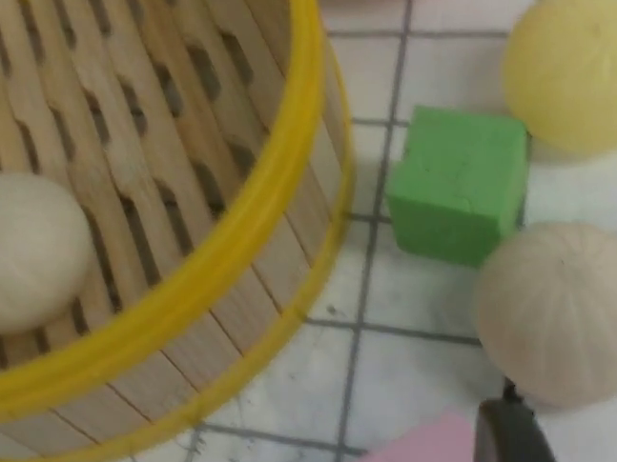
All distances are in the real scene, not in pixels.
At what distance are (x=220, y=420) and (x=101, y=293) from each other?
56 millimetres

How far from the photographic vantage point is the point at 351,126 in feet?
1.03

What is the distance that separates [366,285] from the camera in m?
0.28

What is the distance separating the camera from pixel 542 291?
23.1 centimetres

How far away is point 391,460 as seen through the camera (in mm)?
221

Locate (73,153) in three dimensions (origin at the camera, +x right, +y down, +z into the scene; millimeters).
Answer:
(-85, -28, 309)

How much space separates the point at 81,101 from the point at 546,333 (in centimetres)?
18.6

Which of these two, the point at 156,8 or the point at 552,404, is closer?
the point at 552,404

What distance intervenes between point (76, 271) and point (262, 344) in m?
0.06

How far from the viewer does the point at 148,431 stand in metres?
0.26

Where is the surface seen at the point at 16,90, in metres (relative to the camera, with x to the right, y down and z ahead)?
(-0.111, -0.054, 0.327)

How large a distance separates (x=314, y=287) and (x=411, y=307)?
3.2 cm

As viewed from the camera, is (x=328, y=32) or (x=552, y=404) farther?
(x=328, y=32)

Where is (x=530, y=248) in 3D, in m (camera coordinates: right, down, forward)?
(0.060, 0.005, 0.239)

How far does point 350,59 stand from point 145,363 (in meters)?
0.15

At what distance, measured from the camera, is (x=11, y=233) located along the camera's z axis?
0.25 metres

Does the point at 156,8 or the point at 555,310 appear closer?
the point at 555,310

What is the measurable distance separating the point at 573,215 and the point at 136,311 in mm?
144

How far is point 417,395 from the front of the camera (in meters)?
0.26

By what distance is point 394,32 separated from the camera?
0.33 meters

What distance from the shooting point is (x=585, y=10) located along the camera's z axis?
271 mm
